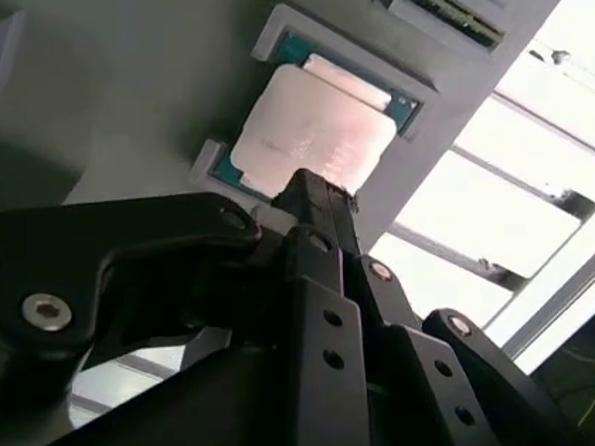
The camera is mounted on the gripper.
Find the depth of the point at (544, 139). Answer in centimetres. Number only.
20.2
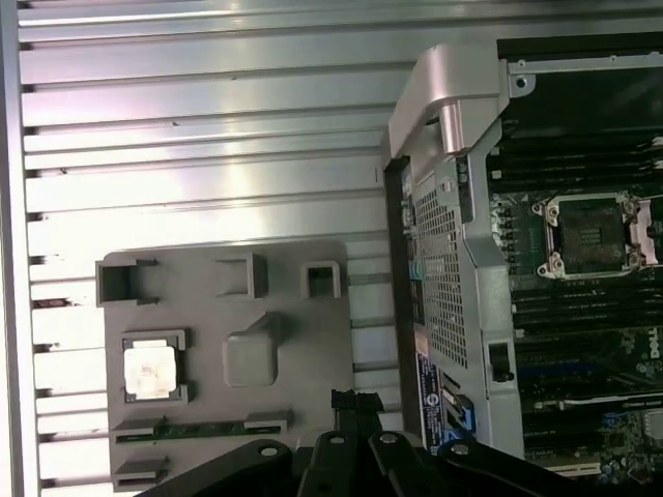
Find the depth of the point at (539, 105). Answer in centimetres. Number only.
28.1
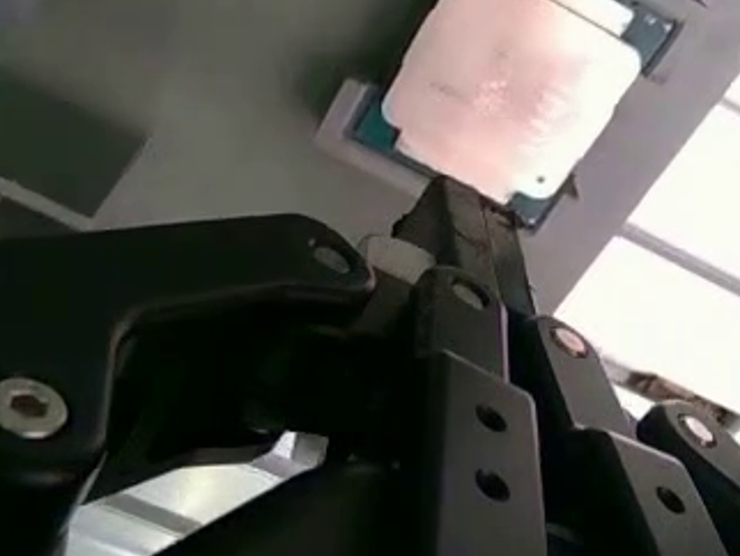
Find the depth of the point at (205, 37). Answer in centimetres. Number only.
20.0
